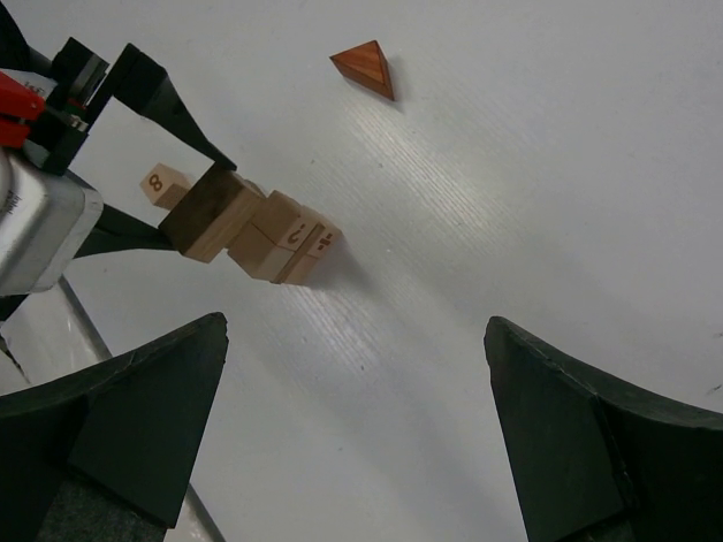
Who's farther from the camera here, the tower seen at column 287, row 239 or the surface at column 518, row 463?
tower seen at column 287, row 239
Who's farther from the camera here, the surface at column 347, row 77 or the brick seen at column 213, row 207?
surface at column 347, row 77
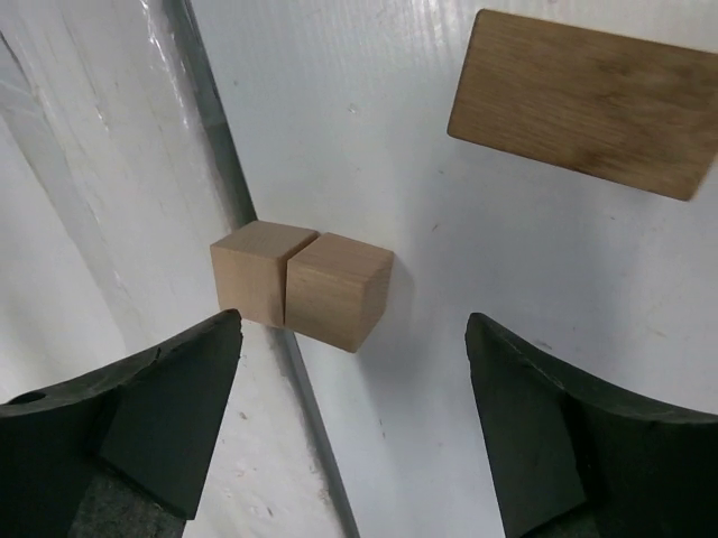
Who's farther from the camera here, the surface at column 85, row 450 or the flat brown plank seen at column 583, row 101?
flat brown plank seen at column 583, row 101
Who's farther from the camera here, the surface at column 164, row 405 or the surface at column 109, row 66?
surface at column 109, row 66
